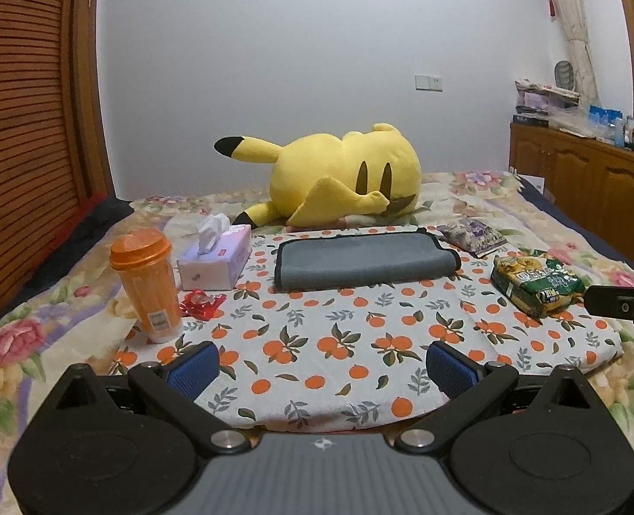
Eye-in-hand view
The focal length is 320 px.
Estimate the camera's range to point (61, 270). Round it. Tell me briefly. Point (61, 270) has a depth from the camera of 55 cm.
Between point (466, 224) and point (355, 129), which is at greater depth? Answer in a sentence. Checking point (466, 224) against point (355, 129), the farther from the camera turns out to be point (355, 129).
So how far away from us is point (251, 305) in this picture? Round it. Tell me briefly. The distance from the camera to point (251, 305) is 46 cm.
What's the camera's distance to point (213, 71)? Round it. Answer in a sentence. From the look of it, point (213, 71) is 153 cm from the camera.
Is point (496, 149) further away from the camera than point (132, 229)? Yep
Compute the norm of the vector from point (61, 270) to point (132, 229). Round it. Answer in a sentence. The direct distance between point (61, 270) and point (132, 229) works out to 25 cm.
